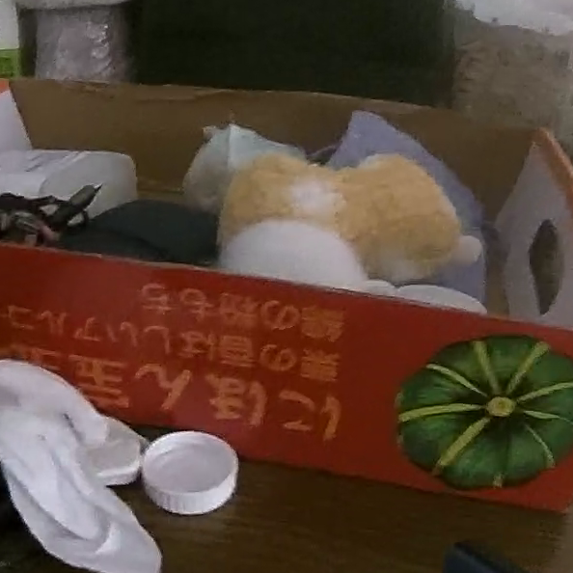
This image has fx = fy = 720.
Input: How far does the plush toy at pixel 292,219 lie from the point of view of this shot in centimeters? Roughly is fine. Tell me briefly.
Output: 27 centimeters from the camera.
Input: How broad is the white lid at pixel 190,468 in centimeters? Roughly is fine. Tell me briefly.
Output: About 3 centimeters.
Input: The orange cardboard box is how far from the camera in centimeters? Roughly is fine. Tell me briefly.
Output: About 20 centimeters.
